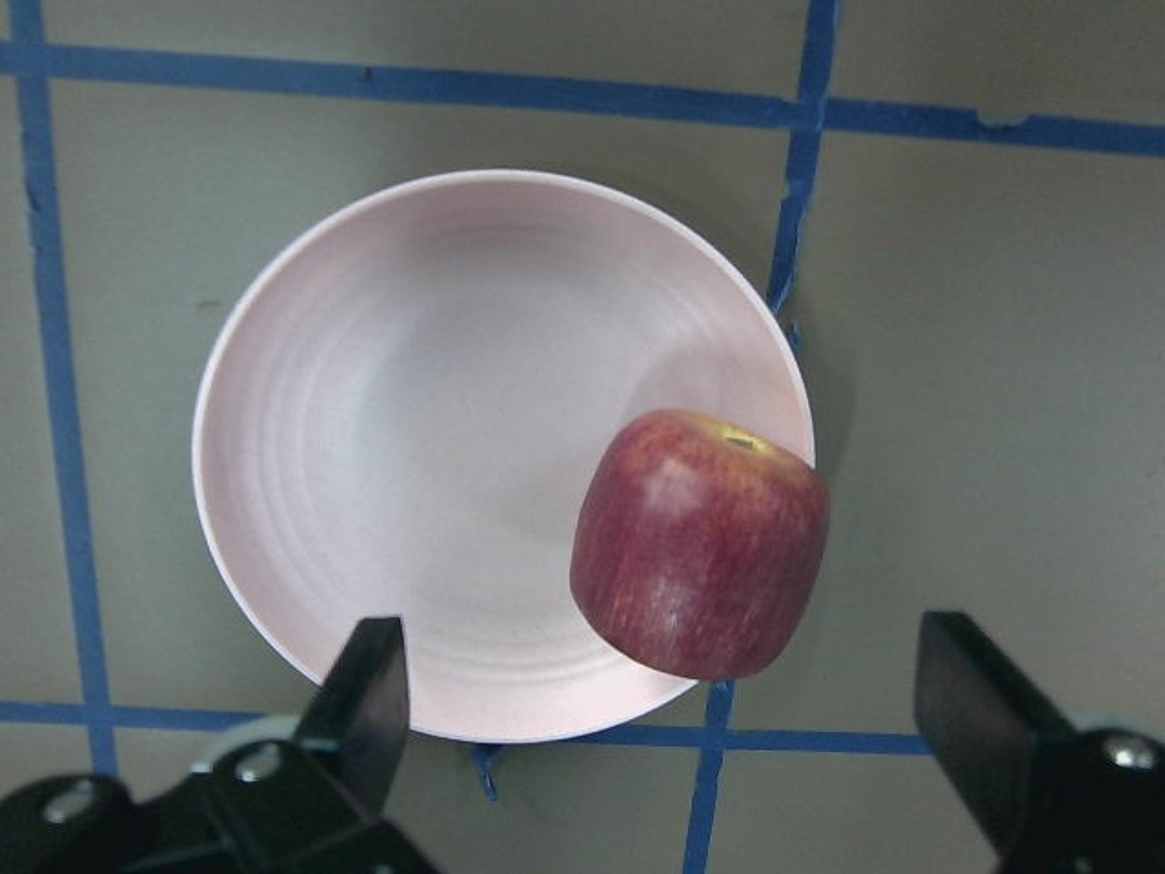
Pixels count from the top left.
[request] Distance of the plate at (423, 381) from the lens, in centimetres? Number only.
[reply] 28.7
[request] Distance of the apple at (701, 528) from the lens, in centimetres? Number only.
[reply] 23.1
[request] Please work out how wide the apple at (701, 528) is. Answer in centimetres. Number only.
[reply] 7.1
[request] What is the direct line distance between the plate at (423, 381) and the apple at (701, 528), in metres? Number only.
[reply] 0.113
